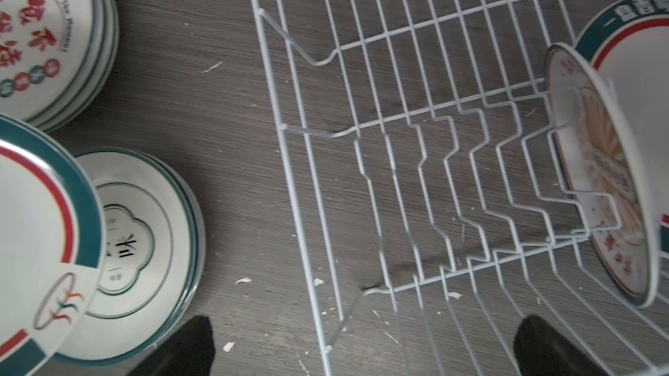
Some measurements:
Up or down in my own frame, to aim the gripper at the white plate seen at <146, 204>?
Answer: Down.
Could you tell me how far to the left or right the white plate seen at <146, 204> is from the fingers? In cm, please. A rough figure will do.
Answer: 22 cm left.
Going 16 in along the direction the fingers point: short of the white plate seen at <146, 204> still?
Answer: No.
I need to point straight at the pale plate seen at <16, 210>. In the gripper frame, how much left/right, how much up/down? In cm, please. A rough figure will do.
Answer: 24 cm left; 4 cm down.
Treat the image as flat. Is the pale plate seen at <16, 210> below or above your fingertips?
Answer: Above.
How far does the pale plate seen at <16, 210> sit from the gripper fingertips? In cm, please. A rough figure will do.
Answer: 27 cm.
